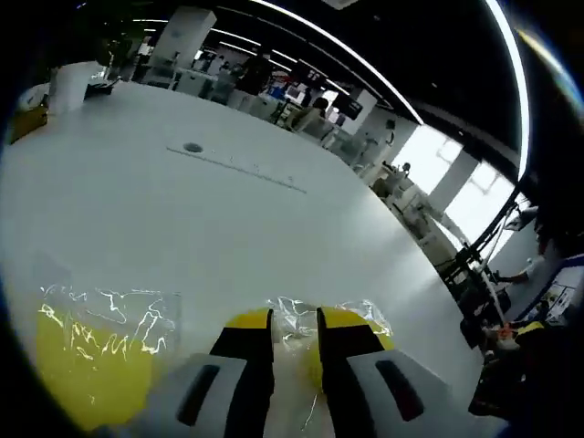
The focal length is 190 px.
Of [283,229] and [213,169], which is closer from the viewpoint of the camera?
[283,229]

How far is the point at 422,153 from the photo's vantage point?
423.6cm

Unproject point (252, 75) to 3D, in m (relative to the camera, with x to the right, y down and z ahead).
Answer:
(-0.582, -1.917, 2.006)

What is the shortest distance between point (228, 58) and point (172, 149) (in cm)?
610.3

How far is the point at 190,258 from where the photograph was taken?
6.16 inches

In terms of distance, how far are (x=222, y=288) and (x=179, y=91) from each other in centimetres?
309.9

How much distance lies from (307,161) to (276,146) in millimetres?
108

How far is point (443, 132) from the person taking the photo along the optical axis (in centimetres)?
369.6

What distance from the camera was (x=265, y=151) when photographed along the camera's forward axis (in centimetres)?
47.6

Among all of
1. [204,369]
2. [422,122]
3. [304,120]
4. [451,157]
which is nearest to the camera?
[204,369]

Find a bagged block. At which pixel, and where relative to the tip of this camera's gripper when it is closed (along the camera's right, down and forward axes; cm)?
(351, 321), offset (3.0, -0.1, -4.3)

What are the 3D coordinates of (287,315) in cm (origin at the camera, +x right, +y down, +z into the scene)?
(-0.8, 9.0, 16.5)

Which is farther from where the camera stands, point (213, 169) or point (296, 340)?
point (213, 169)

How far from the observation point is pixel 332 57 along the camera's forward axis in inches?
156.60

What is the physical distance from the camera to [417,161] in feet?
14.226

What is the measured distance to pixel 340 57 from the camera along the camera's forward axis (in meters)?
3.799

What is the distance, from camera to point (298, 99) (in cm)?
294.4

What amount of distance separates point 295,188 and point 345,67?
6116 millimetres
